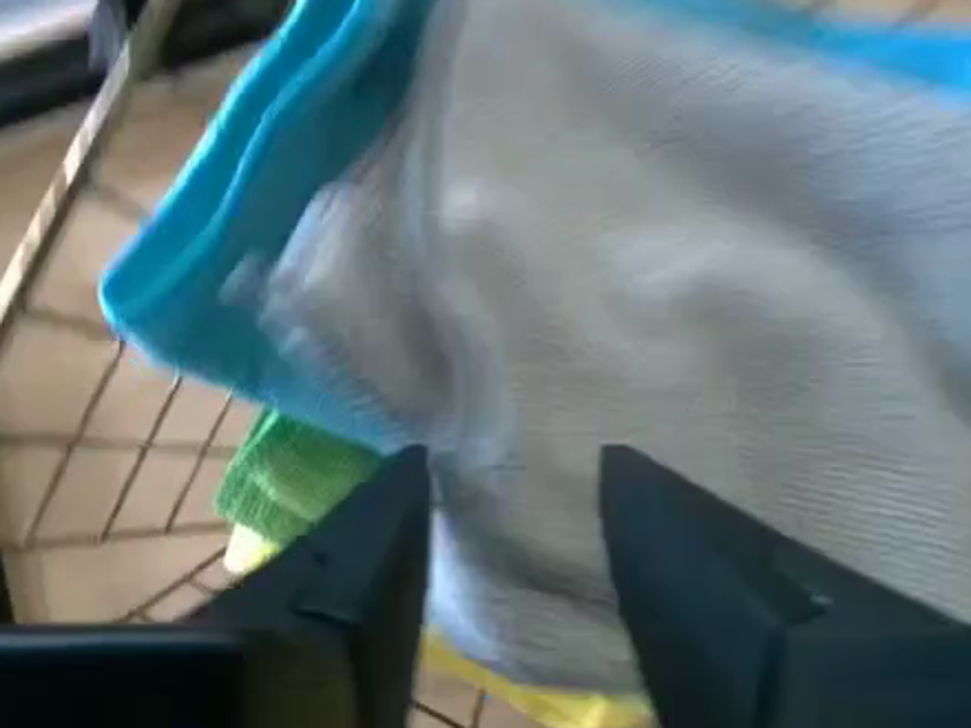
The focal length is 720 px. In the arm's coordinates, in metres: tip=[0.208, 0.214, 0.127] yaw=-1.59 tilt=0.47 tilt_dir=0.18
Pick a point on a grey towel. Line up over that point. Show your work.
Grey towel: pixel (700, 304)
Where the gripper would land: (533, 457)
Offset right in the picture ~ 0.039 m
Offset up in the picture ~ 0.037 m
Picture right, in the arm's axes = (cos(yaw), sin(yaw)) = (cos(-1.59), sin(-1.59)) = (-0.019, -1.000)
Picture up, in the arm's axes = (-sin(yaw), cos(yaw)) = (1.000, -0.019)
Move = offset right * picture right + offset up * picture up = 0.039 * (-0.019, -1.000) + 0.037 * (1.000, -0.019) = (0.036, -0.040) m
New position = tip + move = (0.208, 0.214) + (0.036, -0.040) = (0.244, 0.174) m
Length of the move = sqrt(0.036**2 + (-0.040)**2) = 0.054 m
Lined up already (within 0.02 m)? 0.054 >= 0.02, so no
